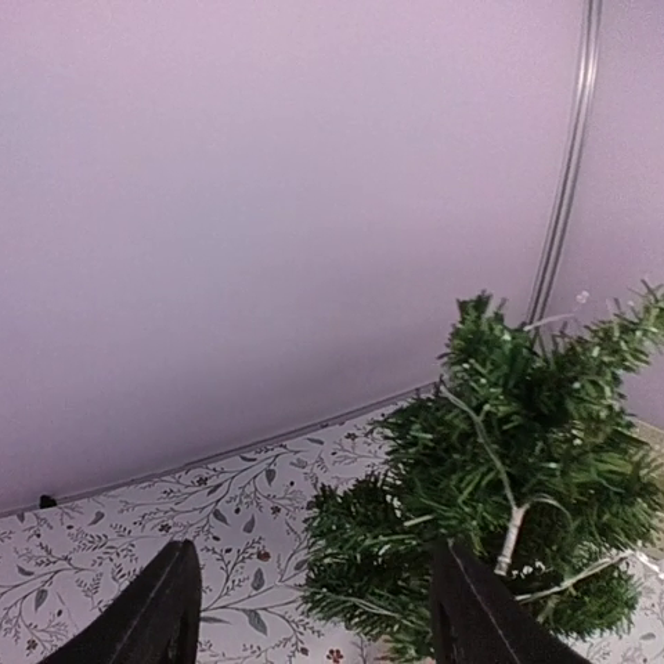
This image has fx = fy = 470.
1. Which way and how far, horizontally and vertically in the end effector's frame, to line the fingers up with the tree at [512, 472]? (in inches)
3.5 right / 2.1 down
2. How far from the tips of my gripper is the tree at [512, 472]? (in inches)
5.2
